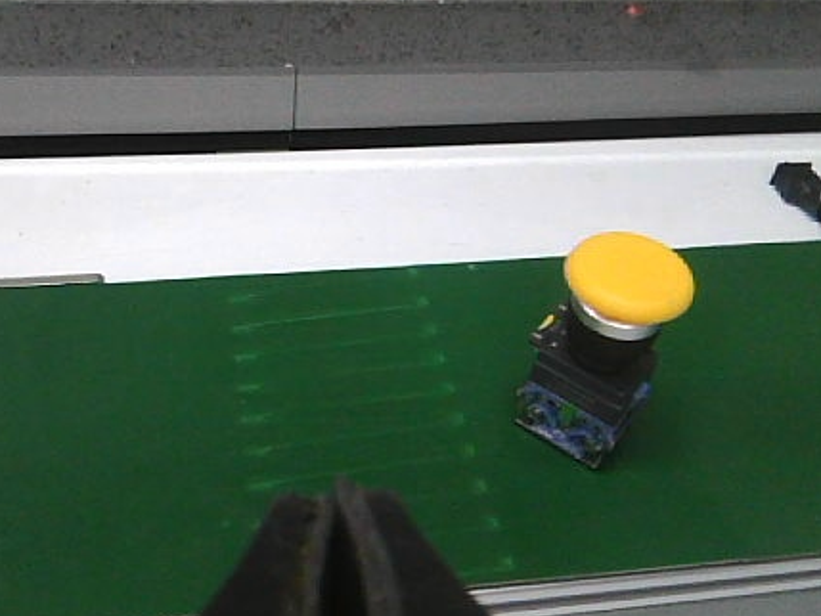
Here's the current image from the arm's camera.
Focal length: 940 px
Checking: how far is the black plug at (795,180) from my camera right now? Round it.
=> Its depth is about 22 in.
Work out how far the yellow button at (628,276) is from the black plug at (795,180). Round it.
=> I get 13 in.
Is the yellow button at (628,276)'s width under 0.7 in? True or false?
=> false
